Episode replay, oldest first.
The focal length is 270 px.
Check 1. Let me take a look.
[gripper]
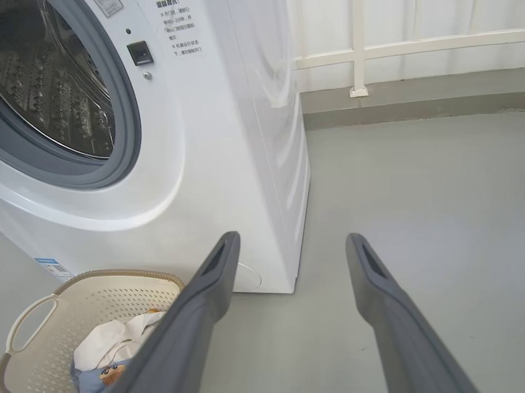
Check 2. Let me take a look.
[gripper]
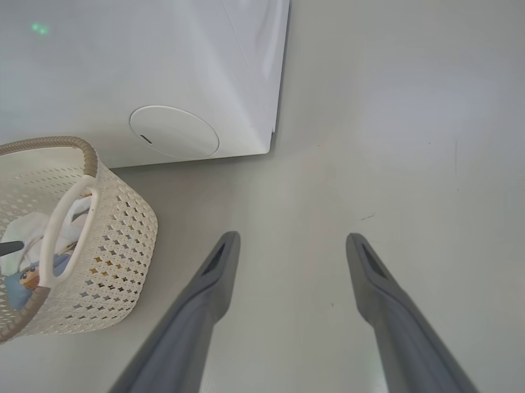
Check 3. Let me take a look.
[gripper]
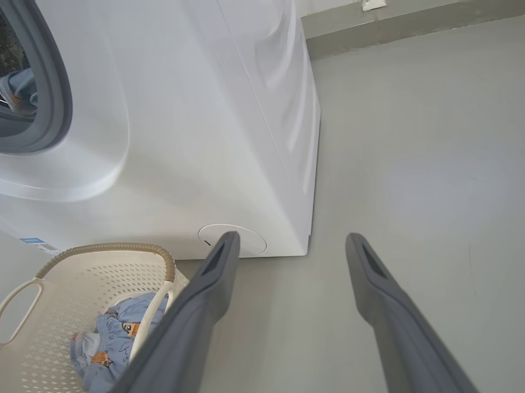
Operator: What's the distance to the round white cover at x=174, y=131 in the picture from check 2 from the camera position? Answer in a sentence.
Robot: The distance from the camera to the round white cover at x=174, y=131 in the picture from check 2 is 341 mm.
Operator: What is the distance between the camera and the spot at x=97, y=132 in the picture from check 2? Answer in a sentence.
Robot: The spot at x=97, y=132 in the picture from check 2 has a depth from the camera of 361 mm.
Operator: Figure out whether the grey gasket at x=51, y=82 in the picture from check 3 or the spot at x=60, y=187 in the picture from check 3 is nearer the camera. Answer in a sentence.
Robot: In the depth comparison of the spot at x=60, y=187 in the picture from check 3 and the grey gasket at x=51, y=82 in the picture from check 3, the closer one is the grey gasket at x=51, y=82 in the picture from check 3.
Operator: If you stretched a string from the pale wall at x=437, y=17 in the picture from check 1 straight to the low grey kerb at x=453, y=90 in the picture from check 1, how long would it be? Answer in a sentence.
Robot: The direct distance between the pale wall at x=437, y=17 in the picture from check 1 and the low grey kerb at x=453, y=90 in the picture from check 1 works out to 255 mm.
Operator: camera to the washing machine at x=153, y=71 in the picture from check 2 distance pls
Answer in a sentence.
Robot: Along the camera's viewing axis, the washing machine at x=153, y=71 in the picture from check 2 is 256 mm out.
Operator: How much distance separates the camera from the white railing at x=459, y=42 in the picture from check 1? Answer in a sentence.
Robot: The depth at the white railing at x=459, y=42 in the picture from check 1 is 863 mm.
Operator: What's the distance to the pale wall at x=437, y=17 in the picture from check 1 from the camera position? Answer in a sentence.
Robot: The pale wall at x=437, y=17 in the picture from check 1 is at a depth of 852 mm.
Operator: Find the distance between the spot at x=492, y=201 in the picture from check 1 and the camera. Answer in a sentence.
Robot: From the lens, the spot at x=492, y=201 in the picture from check 1 is about 577 mm away.
